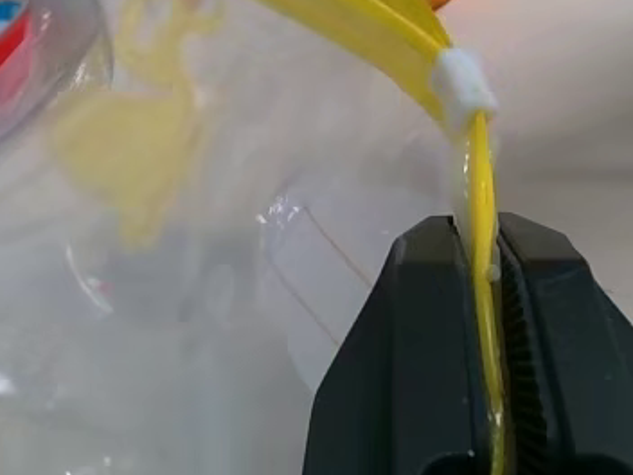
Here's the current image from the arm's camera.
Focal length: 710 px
Q: If I'm looking through this camera, how far away is pixel column 98, row 277?
A: 250 millimeters.
Q: What's the distance from my viewpoint to pixel column 450, row 105?
A: That's 97 millimeters.
Q: camera to pixel column 369, row 360 distance pls
A: Maybe 70 millimeters.
Q: What depth does the camera see pixel column 554, row 376 at?
A: It's about 64 millimeters away.
